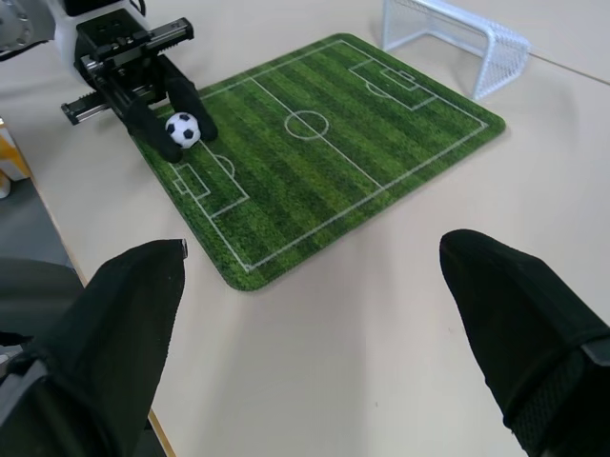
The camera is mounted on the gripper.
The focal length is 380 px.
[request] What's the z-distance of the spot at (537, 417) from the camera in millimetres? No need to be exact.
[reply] 67 mm.
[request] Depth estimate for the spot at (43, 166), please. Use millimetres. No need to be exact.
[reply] Around 288 mm.
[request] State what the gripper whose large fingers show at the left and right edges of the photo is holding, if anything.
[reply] That gripper is not holding anything; its fingers are open and empty.
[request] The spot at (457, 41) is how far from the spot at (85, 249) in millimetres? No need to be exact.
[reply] Best guess: 360 mm.
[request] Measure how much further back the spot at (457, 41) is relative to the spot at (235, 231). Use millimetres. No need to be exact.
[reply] Approximately 120 mm.
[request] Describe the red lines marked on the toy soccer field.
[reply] The lines are white, not red.
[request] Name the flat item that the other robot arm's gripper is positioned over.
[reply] The green soccer field mat.
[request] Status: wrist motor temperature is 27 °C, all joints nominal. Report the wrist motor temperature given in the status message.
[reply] The wrist motor temperature is 27 °C.
